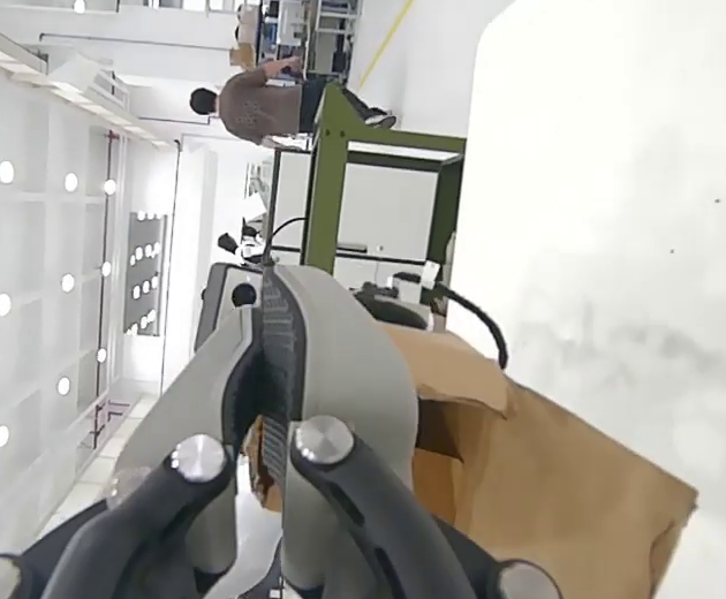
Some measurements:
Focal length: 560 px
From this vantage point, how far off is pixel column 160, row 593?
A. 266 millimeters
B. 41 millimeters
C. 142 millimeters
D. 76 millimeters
D
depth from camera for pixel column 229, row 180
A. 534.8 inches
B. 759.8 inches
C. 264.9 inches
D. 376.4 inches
C
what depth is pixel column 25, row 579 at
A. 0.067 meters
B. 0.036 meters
A
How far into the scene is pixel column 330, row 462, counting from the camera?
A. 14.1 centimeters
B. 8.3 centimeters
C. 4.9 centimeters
B
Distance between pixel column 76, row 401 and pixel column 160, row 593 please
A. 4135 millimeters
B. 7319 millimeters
B
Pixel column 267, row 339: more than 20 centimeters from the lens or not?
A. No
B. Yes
A
